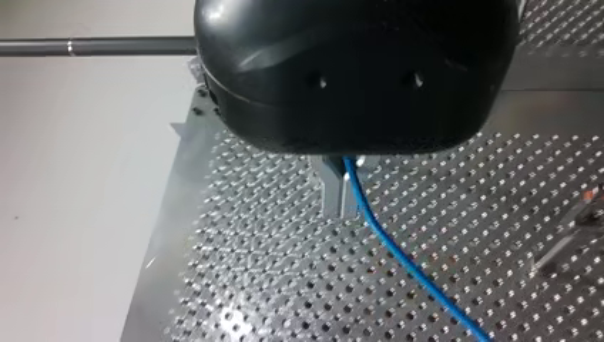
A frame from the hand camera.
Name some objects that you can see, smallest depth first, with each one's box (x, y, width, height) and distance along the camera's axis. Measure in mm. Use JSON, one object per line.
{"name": "perforated metal sheet", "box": [164, 133, 440, 208], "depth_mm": 463}
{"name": "perforated metal sheet", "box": [521, 0, 83, 47], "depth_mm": 553}
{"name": "dark gray pipe", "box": [0, 37, 197, 20], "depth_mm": 704}

